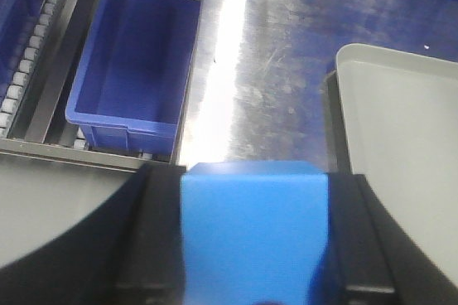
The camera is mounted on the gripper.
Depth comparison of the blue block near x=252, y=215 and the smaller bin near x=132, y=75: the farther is the smaller bin.
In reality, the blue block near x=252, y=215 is 0.033 m wide.
